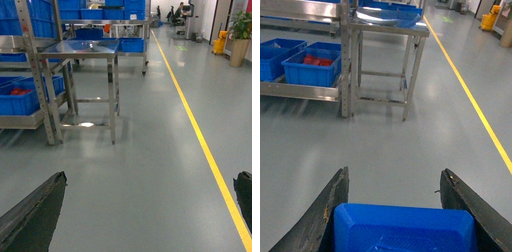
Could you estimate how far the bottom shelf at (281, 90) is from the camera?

Approximately 153cm

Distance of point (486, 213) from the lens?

Approximately 7cm

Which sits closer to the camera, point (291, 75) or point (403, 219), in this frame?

Point (403, 219)

